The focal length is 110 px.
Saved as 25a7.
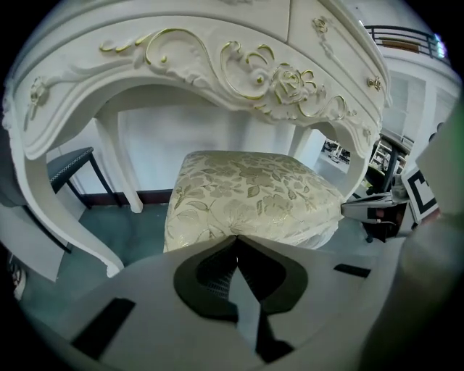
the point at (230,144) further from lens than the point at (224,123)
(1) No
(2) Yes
2
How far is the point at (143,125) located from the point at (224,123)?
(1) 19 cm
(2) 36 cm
2
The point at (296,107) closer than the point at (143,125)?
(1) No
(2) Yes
2
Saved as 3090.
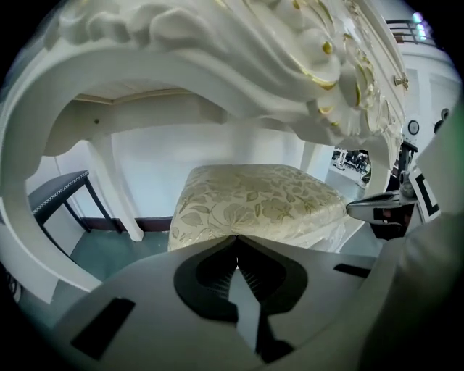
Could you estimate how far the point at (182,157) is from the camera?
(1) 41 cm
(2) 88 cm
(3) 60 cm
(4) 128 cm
1
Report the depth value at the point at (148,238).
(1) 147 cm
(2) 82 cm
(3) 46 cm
3
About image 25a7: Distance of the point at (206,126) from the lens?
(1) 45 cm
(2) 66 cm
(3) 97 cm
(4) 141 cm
1
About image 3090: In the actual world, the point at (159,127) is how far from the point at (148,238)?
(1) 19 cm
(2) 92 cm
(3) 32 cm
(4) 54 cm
4
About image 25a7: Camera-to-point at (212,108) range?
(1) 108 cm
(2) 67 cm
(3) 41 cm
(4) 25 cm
3
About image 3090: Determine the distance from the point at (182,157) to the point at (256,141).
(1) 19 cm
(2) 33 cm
2
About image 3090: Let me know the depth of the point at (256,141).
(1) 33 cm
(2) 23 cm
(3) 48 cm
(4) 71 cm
3
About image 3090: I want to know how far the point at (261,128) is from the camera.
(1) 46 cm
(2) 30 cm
1
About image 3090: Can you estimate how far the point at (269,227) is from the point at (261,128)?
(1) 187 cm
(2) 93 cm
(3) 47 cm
3
